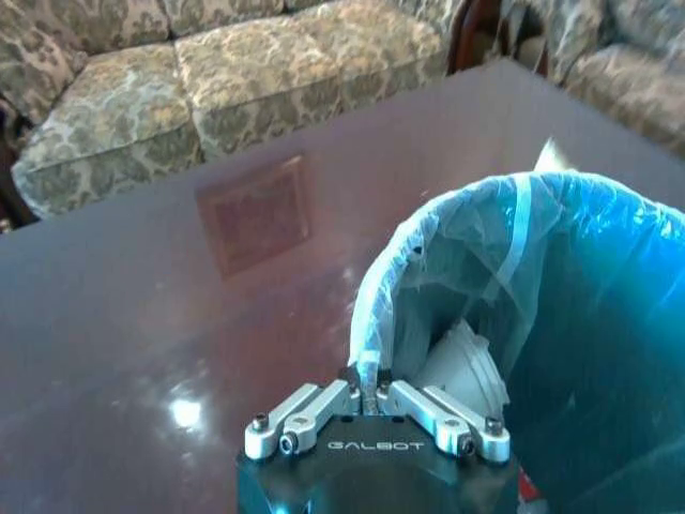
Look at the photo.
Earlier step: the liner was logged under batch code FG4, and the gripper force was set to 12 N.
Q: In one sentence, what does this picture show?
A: A robot gripper is at the edge of a lined bin, with a glossy dark surface and patterned sofas beyond it.
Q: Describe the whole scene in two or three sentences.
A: A black and silver gripper is at the rim of a blue-green bin lined with a translucent plastic bag, with some white material inside. Beside it is a shiny, dark reddish-brown surface with bright reflections. Sofas with a patterned, leafy-looking fabric stand in the background.
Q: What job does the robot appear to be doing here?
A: It seems to be handling the plastic liner at the rim of a bin.
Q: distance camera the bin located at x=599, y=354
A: 29.6 cm.
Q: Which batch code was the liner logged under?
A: The liner was logged under batch code FG4.
